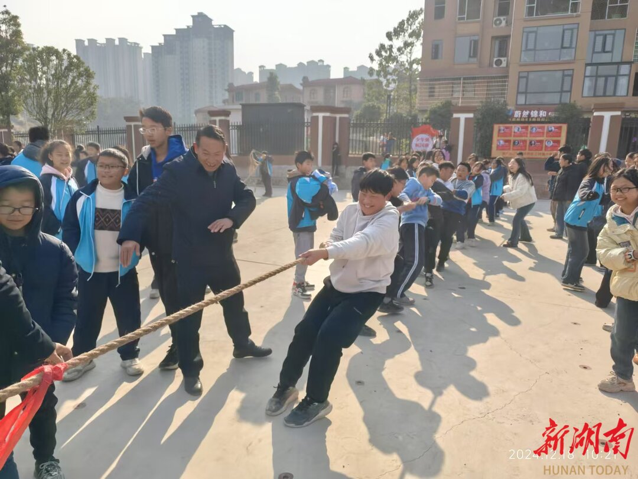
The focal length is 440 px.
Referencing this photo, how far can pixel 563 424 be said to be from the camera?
276cm

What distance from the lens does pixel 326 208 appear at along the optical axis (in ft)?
16.1

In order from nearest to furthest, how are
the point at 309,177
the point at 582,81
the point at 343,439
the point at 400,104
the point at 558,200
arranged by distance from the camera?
the point at 343,439 → the point at 309,177 → the point at 558,200 → the point at 582,81 → the point at 400,104

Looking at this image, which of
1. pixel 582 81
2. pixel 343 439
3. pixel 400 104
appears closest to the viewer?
pixel 343 439

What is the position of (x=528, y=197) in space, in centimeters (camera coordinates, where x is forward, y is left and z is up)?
(738, -352, 70)

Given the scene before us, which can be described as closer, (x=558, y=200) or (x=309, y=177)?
(x=309, y=177)

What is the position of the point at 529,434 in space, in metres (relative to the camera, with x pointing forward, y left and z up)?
(2.65, -1.27, -1.17)

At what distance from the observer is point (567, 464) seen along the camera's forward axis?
2430 mm

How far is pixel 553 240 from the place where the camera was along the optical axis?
26.8ft

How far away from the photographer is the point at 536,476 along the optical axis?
234 centimetres

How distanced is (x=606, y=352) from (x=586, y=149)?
4.83 m

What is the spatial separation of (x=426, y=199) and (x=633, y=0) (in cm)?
2837

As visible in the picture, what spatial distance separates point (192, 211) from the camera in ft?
9.57

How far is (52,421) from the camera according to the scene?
7.01ft

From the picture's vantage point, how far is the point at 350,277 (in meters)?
2.70

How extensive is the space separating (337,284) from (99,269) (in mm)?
1709

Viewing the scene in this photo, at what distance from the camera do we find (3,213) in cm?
176

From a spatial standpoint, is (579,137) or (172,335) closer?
(172,335)

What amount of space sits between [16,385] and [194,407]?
1.54 metres

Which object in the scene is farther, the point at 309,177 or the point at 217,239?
the point at 309,177

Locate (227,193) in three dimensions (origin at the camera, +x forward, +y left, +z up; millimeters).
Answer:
(3072, 642, 324)

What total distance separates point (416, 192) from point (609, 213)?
191 cm

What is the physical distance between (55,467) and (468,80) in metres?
30.1
